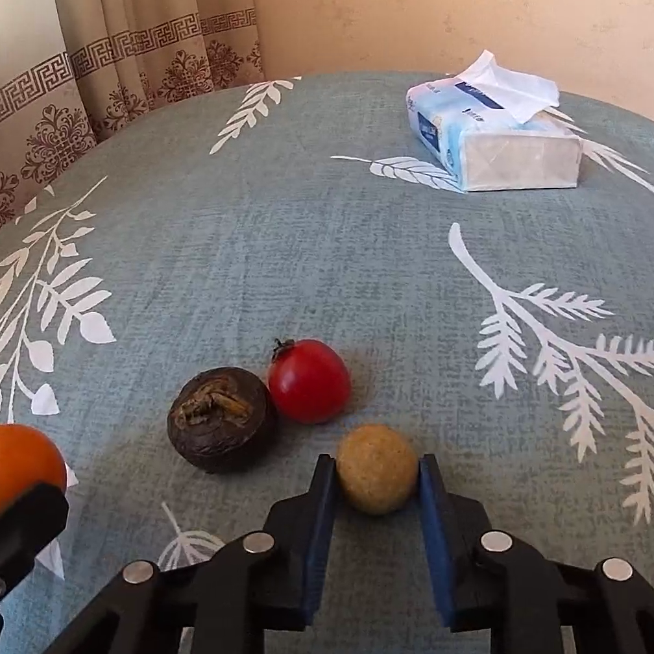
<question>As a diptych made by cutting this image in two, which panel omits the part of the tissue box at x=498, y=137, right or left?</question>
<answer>left</answer>
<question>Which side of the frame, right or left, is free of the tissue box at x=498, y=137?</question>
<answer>left</answer>
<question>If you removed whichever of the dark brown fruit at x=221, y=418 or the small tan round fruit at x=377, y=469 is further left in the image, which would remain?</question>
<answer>the small tan round fruit</answer>
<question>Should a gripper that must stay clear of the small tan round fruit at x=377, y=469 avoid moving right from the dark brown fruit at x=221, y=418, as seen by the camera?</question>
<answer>yes</answer>
